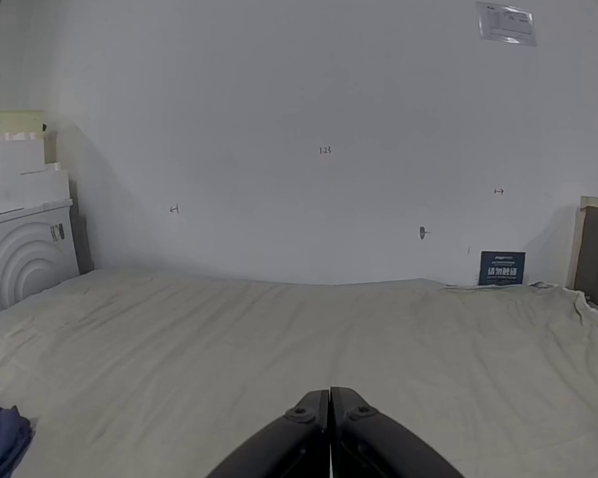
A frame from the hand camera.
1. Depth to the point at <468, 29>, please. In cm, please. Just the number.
83.9
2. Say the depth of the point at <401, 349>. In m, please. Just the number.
0.619
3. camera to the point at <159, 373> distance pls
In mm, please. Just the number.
564
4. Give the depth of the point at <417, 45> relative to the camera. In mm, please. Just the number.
903
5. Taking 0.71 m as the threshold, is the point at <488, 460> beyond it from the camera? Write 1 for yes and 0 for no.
0
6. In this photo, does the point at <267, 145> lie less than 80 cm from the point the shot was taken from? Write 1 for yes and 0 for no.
0
